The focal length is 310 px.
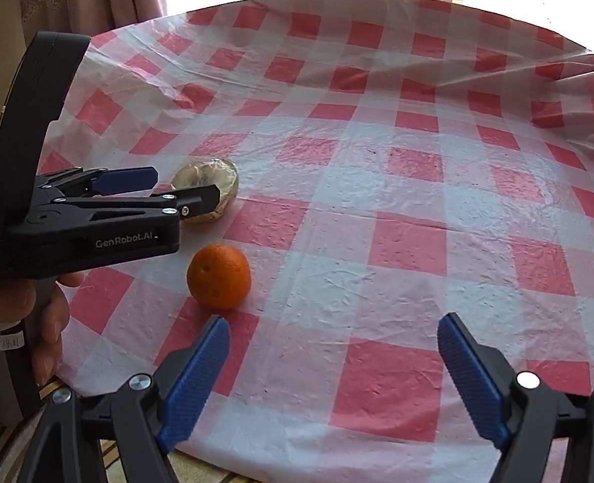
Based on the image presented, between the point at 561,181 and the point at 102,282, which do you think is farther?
the point at 561,181

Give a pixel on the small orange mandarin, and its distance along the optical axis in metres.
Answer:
(219,276), 0.178 metres

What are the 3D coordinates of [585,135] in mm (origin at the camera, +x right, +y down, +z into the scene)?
(430, -164, 292)

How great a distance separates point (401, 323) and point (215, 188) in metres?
0.15

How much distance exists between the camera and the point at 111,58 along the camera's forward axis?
0.36m

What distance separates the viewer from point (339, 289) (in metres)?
0.20

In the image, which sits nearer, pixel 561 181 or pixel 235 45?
pixel 561 181

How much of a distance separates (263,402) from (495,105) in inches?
20.31

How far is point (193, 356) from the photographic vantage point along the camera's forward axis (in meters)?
0.09

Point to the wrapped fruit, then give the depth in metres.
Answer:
(224, 175), 0.245 metres

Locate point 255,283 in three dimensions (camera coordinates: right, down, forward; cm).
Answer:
(-2.8, 2.9, 20.8)

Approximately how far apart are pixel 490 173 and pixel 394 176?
110 millimetres

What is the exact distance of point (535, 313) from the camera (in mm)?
161

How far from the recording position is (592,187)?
24.5cm

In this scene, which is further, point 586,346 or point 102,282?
point 102,282

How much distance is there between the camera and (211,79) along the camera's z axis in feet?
1.50

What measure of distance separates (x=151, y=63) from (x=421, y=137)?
0.44 m

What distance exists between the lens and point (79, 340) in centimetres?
18.6

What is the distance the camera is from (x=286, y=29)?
478 mm
